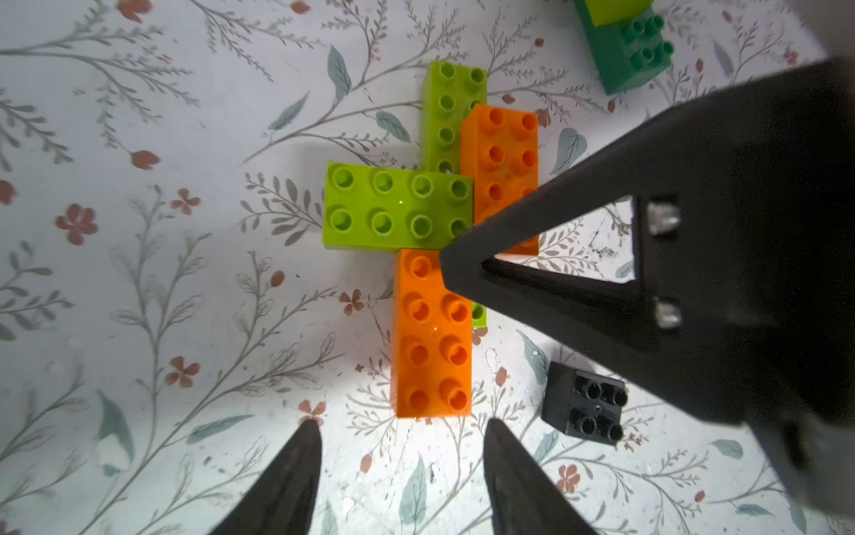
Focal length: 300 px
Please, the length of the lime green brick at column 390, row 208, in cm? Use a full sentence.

Tip to tip, the lime green brick at column 390, row 208 measures about 6.3 cm.

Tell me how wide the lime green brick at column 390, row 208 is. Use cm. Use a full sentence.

The lime green brick at column 390, row 208 measures 3.2 cm across.

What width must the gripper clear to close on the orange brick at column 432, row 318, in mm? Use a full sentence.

The breadth of the orange brick at column 432, row 318 is about 33 mm.

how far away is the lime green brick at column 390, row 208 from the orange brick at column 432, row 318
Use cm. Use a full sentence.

Taking depth into account, the orange brick at column 432, row 318 and the lime green brick at column 390, row 208 are 4.6 cm apart.

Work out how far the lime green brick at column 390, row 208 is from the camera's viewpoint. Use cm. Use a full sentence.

In camera coordinates, the lime green brick at column 390, row 208 has a depth of 12.5 cm.

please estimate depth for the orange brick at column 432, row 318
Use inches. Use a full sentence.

The range from the camera to the orange brick at column 432, row 318 is 4.8 in.

